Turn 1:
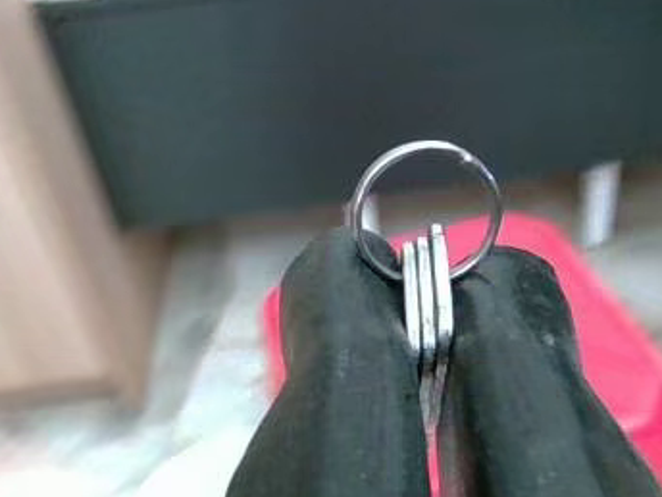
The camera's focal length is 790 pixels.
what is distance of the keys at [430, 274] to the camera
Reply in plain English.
In camera coordinates, the keys at [430, 274] have a depth of 3.5 inches.
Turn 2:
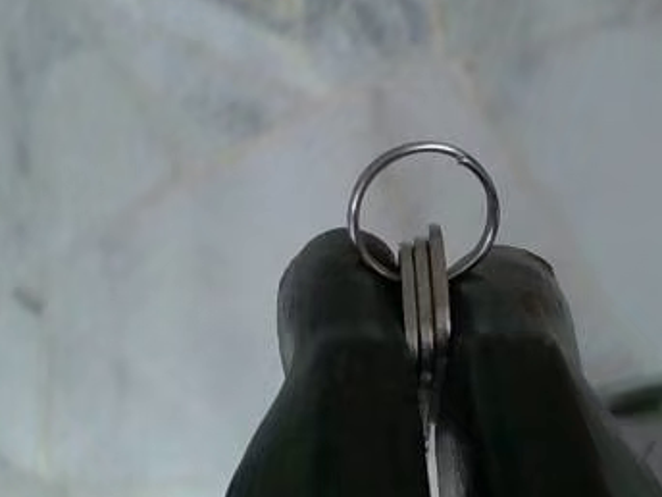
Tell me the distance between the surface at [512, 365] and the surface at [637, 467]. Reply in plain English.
The surface at [637, 467] lies at a distance from the surface at [512, 365] of about 0.5 inches.
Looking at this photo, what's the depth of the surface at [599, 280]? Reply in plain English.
The surface at [599, 280] is at a depth of 24.7 inches.
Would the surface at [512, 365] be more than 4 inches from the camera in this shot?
no
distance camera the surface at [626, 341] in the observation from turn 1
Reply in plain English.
The surface at [626, 341] in the observation from turn 1 appears at a camera distance of 22.8 inches.
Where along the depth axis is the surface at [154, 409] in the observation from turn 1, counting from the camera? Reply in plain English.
The distance from the camera to the surface at [154, 409] in the observation from turn 1 comes out to 46.7 inches.
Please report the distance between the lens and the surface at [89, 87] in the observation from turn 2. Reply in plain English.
Judging by eye, the surface at [89, 87] in the observation from turn 2 is 29.1 inches from the camera.
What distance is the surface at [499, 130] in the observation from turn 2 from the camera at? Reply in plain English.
The camera is separated from the surface at [499, 130] in the observation from turn 2 by 25.4 inches.
